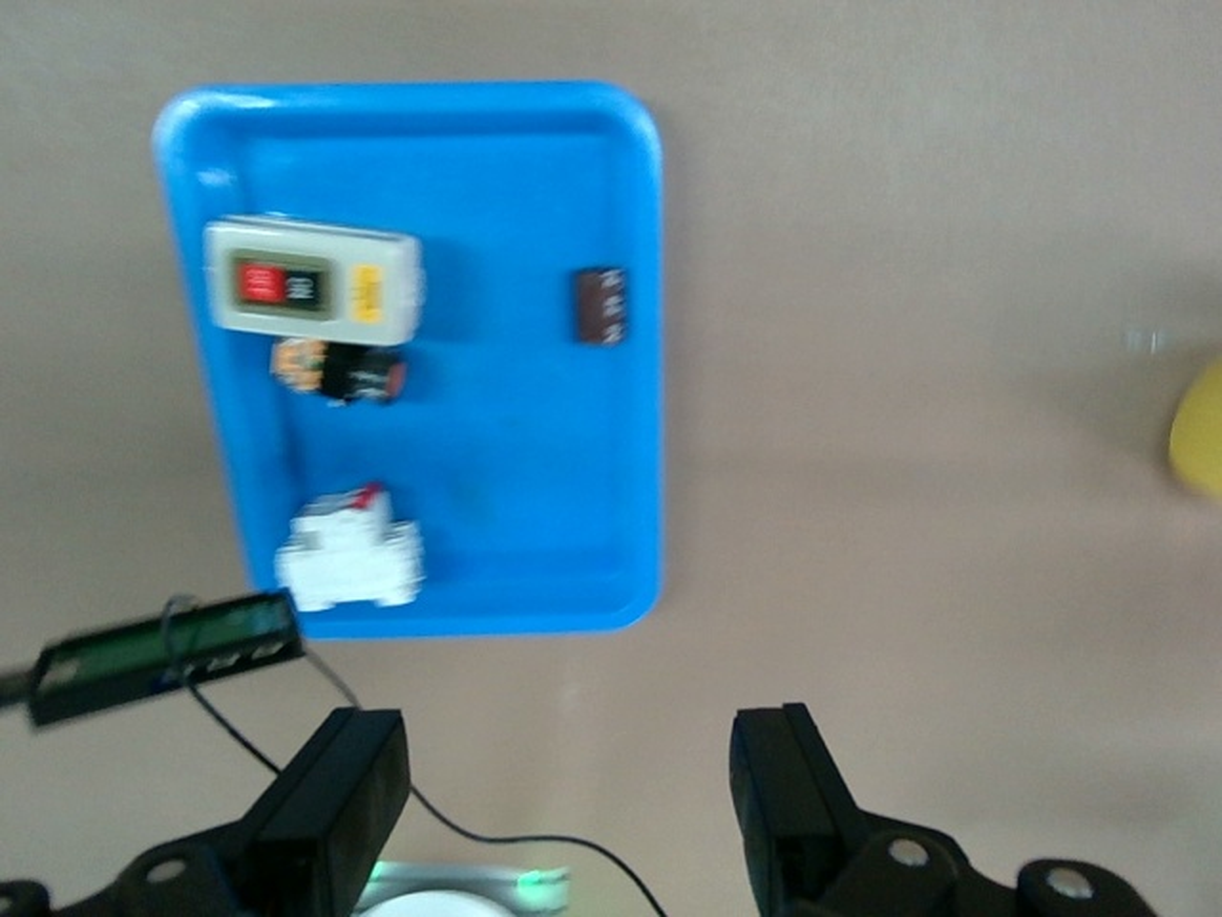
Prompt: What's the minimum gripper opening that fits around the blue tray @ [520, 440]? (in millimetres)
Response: Around 263mm

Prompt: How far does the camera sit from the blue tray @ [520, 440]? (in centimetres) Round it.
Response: Around 48cm

